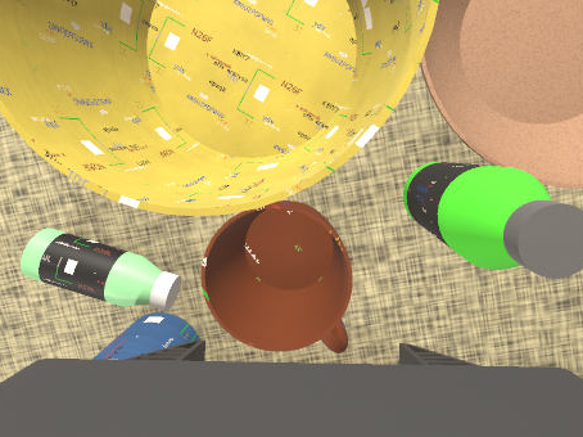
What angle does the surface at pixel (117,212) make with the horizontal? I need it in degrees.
0 degrees.

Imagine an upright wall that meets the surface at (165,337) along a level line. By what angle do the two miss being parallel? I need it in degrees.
0 degrees.

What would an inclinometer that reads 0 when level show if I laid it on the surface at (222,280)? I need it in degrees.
85 degrees.

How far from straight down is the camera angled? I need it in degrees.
11 degrees.

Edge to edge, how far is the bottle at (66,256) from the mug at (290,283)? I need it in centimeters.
5.0 centimeters.

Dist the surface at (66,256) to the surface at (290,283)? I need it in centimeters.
17.9 centimeters.

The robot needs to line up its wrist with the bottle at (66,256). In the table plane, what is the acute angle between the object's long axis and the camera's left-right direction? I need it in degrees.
16 degrees.

